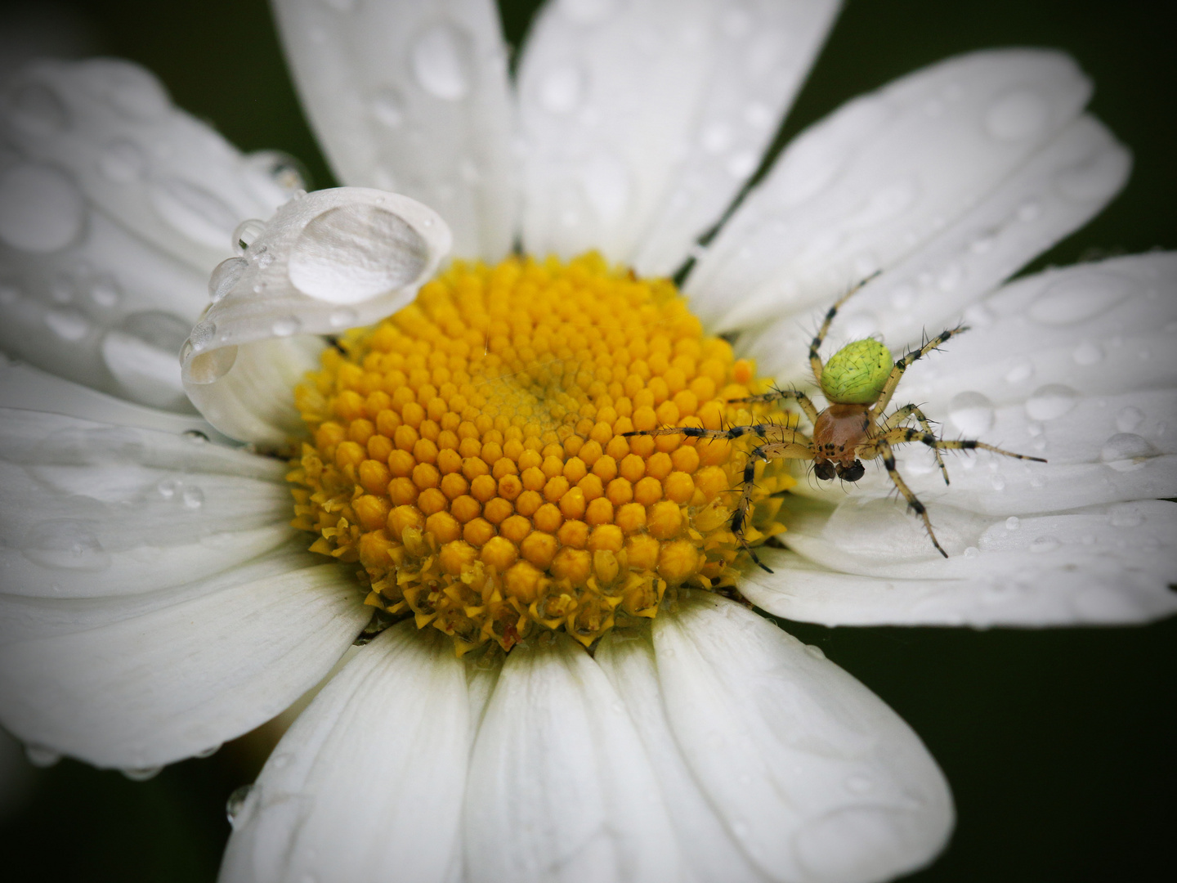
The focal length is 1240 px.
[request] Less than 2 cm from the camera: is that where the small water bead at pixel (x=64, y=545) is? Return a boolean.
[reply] false
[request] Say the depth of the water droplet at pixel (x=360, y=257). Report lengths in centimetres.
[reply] 3.3 cm
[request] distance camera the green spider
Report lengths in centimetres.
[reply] 3.7 cm
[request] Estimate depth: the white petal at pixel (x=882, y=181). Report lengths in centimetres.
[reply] 4.3 cm
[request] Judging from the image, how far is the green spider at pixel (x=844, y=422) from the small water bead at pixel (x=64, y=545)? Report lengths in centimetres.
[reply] 2.3 cm
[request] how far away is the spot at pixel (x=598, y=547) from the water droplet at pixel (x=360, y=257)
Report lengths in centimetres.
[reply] 1.0 cm
